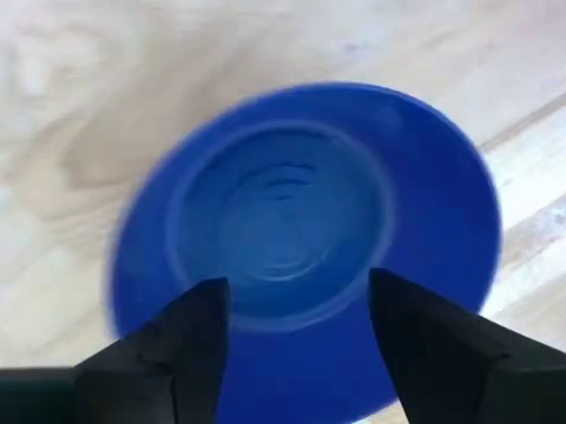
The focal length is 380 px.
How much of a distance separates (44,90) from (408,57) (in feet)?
0.44

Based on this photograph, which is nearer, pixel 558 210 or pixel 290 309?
pixel 290 309

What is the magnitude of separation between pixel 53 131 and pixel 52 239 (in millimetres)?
42

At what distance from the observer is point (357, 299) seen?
0.517 ft

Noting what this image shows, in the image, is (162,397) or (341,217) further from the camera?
(341,217)

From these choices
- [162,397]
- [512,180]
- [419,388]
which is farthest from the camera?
[512,180]

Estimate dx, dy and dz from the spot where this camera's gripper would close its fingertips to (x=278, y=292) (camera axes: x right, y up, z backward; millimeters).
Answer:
(-5, -12, -45)

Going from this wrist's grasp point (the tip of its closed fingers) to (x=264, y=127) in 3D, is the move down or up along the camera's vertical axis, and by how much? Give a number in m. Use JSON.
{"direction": "up", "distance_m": 0.050}

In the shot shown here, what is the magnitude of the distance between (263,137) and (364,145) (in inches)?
1.48

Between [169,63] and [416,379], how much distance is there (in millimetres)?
120

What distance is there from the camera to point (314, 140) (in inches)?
5.50

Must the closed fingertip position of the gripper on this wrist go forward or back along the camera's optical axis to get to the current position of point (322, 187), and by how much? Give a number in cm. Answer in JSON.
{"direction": "forward", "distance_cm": 3.8}

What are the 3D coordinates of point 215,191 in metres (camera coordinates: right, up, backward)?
(-0.025, 0.008, -0.139)

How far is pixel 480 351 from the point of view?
62 millimetres

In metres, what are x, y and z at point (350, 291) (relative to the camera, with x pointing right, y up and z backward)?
(0.028, -0.033, -0.158)

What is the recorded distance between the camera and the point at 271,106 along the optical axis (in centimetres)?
13.0

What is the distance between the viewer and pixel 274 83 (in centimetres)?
14.2

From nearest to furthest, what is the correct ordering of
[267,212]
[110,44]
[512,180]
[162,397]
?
1. [162,397]
2. [110,44]
3. [267,212]
4. [512,180]

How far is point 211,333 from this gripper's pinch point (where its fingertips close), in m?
0.03

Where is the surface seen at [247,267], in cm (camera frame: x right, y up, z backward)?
(-1.4, -2.2, -15.0)

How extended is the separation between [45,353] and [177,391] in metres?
0.13

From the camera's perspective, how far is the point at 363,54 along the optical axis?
0.15 meters

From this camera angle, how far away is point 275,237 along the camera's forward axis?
0.15m

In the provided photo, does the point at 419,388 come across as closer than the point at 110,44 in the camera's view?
Yes

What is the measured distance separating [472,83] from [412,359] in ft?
0.42

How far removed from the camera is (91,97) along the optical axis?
127 millimetres

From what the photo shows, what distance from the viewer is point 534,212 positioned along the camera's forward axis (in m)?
0.20
